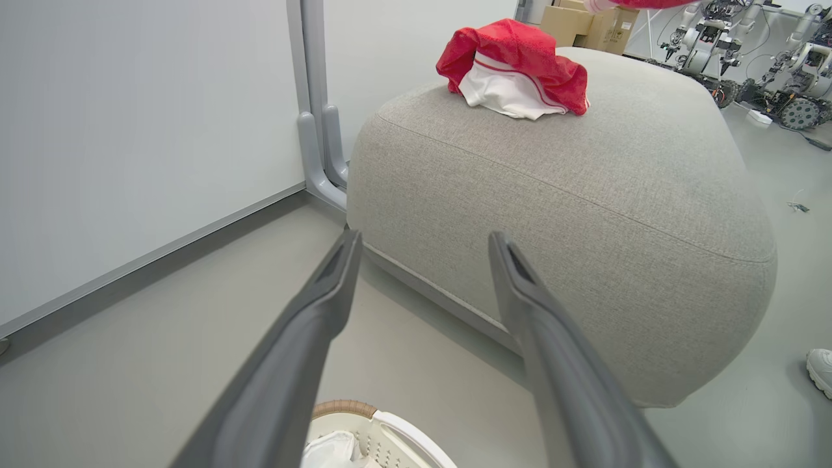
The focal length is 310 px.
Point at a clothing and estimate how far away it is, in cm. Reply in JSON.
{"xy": [527, 82], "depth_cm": 41.4}
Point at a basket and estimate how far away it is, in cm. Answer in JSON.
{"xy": [339, 415], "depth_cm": 32.7}
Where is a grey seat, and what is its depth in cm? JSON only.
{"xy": [613, 187], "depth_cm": 33.5}
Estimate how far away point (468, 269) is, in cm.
42.9
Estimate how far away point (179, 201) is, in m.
0.533
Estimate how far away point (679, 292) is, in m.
0.302
